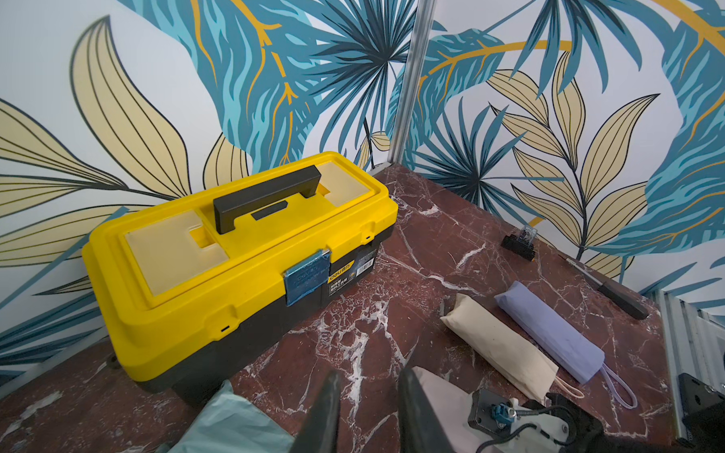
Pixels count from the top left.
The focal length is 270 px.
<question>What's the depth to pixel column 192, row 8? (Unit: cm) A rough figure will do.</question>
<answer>Somewhere near 33 cm.</answer>
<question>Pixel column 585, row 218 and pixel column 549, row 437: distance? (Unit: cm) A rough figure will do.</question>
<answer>Straight line: 56 cm.</answer>
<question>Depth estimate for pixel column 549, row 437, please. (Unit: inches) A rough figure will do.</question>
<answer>Approximately 10 in.</answer>
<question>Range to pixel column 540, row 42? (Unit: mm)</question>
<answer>I'd estimate 553 mm.</answer>
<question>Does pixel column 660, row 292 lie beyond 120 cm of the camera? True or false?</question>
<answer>False</answer>
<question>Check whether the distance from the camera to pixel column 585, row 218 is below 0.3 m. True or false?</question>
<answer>False</answer>
